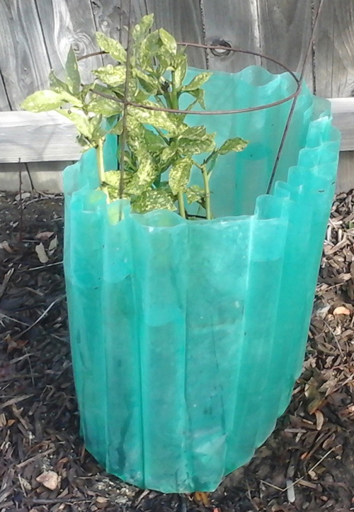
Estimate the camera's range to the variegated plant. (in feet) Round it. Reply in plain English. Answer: The camera is separated from the variegated plant by 4 feet.
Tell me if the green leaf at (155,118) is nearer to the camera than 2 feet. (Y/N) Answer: N
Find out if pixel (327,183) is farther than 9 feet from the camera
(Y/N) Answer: N
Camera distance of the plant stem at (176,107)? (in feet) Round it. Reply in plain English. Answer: The estimated depth of the plant stem at (176,107) from the camera is 4 feet.
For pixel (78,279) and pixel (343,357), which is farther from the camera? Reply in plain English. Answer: Checking pixel (78,279) against pixel (343,357), the farther from the camera turns out to be pixel (343,357).
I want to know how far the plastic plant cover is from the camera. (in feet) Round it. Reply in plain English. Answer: The depth of the plastic plant cover is 4 feet.
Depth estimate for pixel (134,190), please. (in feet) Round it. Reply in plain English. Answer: The depth of pixel (134,190) is 4 feet.
